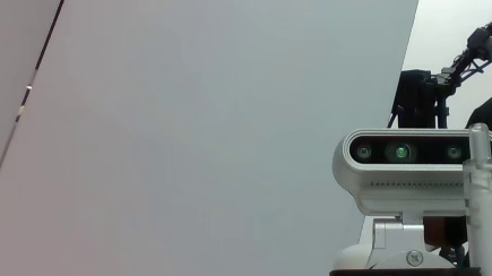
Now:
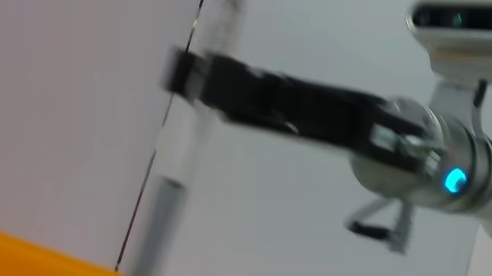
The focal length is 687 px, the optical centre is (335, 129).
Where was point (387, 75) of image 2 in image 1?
[236, 169]
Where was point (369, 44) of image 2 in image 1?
[216, 136]
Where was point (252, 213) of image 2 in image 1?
out of view
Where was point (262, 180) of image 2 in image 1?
out of view
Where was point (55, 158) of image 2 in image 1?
out of view
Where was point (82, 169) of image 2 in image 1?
out of view
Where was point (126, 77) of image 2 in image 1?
out of view
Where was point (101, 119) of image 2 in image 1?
out of view
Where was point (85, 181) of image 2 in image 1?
out of view
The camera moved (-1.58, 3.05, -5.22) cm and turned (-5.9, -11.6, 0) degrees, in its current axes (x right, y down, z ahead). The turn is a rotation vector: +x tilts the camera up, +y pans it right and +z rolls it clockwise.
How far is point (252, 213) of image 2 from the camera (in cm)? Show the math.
In image 1: out of view, so can't triangulate
Estimated depth ≈ 82.3 cm
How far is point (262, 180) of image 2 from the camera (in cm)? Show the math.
In image 1: out of view, so can't triangulate
Estimated depth ≈ 82.6 cm
